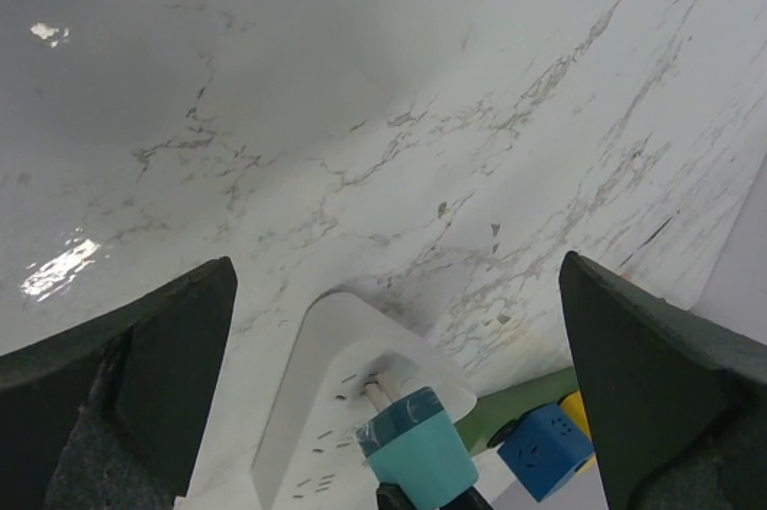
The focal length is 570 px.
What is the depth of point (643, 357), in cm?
9.7
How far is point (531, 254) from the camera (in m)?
0.393
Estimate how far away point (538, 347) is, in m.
0.541
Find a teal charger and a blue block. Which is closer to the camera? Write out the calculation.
Teal charger: at (411, 444), depth ≈ 24.2 cm
Blue block: at (545, 451), depth ≈ 52.1 cm
Compare the depths: 24.2 < 52.1
Answer: teal charger
